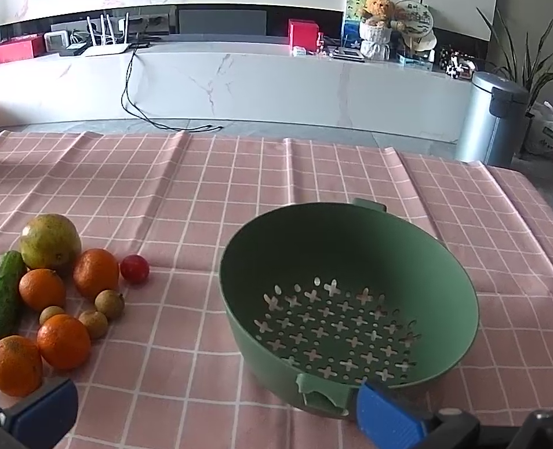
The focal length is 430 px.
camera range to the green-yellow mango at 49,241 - 0.352 m
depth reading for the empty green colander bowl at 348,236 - 0.385 m
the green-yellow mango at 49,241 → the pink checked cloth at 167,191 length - 0.199 m
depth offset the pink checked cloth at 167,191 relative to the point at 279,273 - 0.151 m
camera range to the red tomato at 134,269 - 0.381 m
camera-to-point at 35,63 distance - 1.619 m
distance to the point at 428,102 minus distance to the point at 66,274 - 1.385 m
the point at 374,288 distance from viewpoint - 0.392 m
